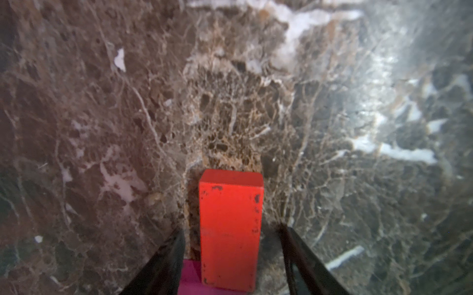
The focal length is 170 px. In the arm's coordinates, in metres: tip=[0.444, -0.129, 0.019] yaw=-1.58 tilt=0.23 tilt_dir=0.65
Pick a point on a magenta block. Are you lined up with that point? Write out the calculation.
Magenta block: pixel (189, 276)
Where the gripper would land: (232, 236)
Gap right in the image: about -0.025 m
Gap up in the image: about -0.023 m
Image right, in the arm's axes = (cos(yaw), sin(yaw)) = (cos(-1.58), sin(-1.58)) = (-0.009, -1.000)
Image up, in the arm's axes = (-sin(yaw), cos(yaw)) = (1.000, -0.009)
Move = gap right * image right + gap up * image up = -0.025 * (-0.009, -1.000) + (-0.023) * (1.000, -0.009) = (-0.023, 0.025) m
Target = tip + move = (0.444, -0.129) + (-0.023, 0.025) = (0.421, -0.104) m
Distance to move = sqrt((-0.023)^2 + 0.025^2) = 0.034 m
Lined up (within 0.02 m)? 0.034 >= 0.02, so no
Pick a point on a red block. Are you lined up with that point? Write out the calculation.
Red block: pixel (230, 229)
Where the gripper would land: (232, 236)
Gap right in the image: about 0.001 m
Gap up in the image: about 0.016 m
Image right, in the arm's axes = (cos(yaw), sin(yaw)) = (cos(-1.58), sin(-1.58)) = (-0.009, -1.000)
Image up, in the arm's axes = (-sin(yaw), cos(yaw)) = (1.000, -0.009)
Move = gap right * image right + gap up * image up = 0.001 * (-0.009, -1.000) + 0.016 * (1.000, -0.009) = (0.016, -0.001) m
Target = tip + move = (0.444, -0.129) + (0.016, -0.001) = (0.460, -0.130) m
Distance to move = sqrt(0.016^2 + (-0.001)^2) = 0.016 m
Lined up (within 0.02 m)? 0.016 < 0.02, so yes
